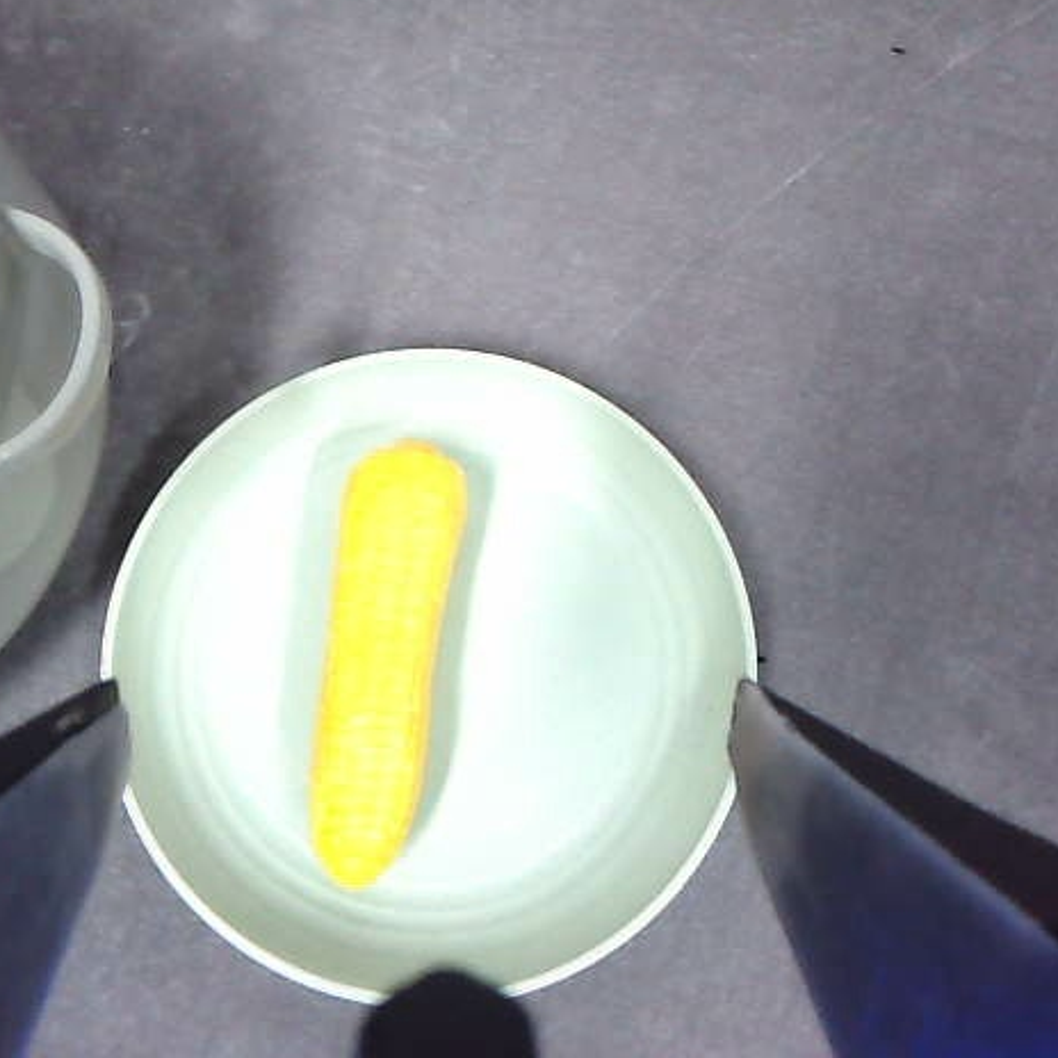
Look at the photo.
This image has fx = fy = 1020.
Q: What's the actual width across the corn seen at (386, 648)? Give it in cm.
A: It's about 3 cm across.
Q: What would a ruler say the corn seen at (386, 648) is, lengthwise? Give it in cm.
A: Looks like 13 cm.
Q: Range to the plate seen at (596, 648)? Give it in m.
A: Somewhere near 0.34 m.
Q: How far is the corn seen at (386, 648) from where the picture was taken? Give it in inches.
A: It's about 12 in away.
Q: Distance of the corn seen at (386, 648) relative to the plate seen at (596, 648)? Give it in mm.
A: My estimate is 75 mm.
